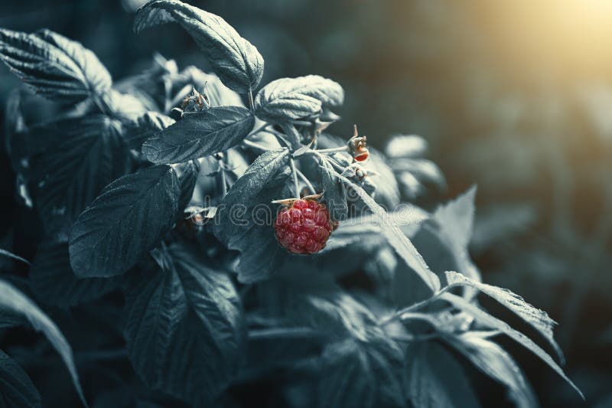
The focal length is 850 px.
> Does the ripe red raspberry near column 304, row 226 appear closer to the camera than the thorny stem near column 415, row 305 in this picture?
yes
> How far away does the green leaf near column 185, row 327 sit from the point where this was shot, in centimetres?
28.5 cm from the camera.
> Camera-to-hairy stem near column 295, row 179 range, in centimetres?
It's 26.2 cm away.
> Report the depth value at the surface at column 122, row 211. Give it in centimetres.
Somewhere near 26.3 cm.
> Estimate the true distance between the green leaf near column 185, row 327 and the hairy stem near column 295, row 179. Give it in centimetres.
About 6.6 cm, straight-line.
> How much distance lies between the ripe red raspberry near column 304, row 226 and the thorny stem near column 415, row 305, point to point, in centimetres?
About 6.4 cm apart.
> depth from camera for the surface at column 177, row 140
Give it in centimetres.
25.4 cm, roughly.
